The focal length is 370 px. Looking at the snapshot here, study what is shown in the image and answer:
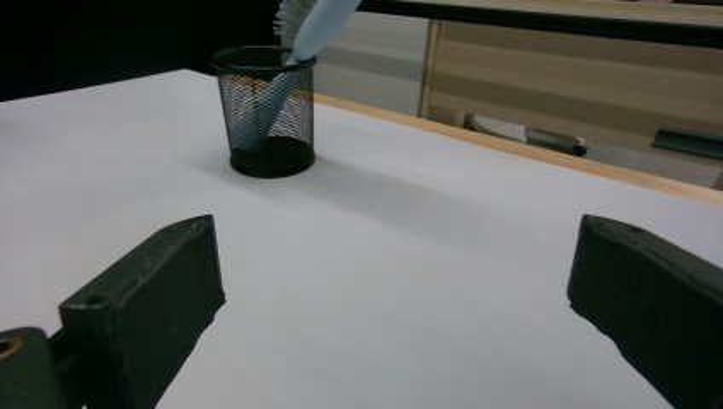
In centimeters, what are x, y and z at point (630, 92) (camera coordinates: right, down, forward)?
(84.4, -35.2, 114.6)

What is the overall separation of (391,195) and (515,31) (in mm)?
1191

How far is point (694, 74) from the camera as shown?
103.8 cm

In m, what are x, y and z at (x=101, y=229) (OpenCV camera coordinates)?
(-0.185, 0.017, 0.263)

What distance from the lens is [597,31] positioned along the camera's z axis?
2.885 feet

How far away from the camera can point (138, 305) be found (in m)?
0.063

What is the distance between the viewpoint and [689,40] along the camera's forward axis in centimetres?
80.4

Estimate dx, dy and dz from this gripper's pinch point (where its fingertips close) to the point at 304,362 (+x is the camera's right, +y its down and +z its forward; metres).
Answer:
(-0.036, 0.069, 0.070)

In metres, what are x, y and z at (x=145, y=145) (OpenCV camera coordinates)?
(-0.224, -0.062, 0.385)

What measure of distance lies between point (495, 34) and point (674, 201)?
3.694 ft

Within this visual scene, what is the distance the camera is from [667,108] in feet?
3.635

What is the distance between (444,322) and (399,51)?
1427 millimetres

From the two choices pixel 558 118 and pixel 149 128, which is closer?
pixel 149 128

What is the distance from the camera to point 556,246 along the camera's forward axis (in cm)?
27.1

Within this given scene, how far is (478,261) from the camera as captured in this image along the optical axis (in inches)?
9.93

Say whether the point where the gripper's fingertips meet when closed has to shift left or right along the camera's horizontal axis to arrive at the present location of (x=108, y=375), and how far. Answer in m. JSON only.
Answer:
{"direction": "left", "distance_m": 0.050}

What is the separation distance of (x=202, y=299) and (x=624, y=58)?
1.409 meters

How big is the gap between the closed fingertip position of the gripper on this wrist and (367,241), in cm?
15.5

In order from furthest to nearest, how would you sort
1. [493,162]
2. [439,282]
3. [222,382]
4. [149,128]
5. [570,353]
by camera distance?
[149,128] → [493,162] → [439,282] → [570,353] → [222,382]

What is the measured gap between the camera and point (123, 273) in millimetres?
66

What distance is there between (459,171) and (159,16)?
1435 millimetres

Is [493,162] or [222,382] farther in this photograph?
[493,162]

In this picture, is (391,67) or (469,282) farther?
(391,67)

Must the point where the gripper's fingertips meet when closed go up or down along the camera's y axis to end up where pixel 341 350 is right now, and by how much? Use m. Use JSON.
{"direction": "down", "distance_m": 0.066}

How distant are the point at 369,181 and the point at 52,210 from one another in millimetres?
251

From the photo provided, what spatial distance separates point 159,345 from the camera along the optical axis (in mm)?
68

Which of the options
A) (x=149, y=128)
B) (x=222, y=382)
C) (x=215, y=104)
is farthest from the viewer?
(x=215, y=104)
